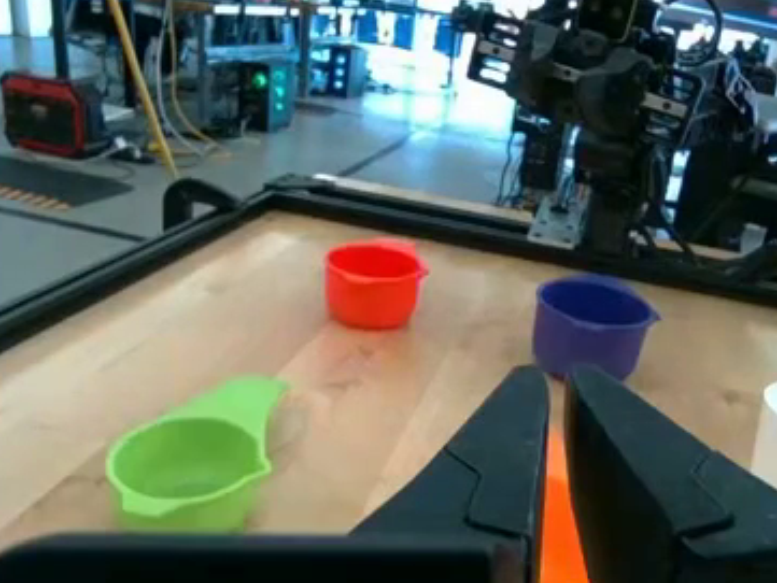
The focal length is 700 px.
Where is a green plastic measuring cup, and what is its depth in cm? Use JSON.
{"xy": [190, 467], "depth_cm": 33.6}
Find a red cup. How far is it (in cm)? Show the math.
Location: (358, 297)
Opposite edges: (326, 283), (418, 283)
Span in pixels = 418 - 326 = 92 px
Actual span ≈ 6.8 cm
Distance = focal length * actual span / span in pixels = 700 * 6.8 / 92 = 51.7 cm
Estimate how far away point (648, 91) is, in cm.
53.6
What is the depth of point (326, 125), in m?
4.658
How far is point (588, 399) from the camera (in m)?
0.091
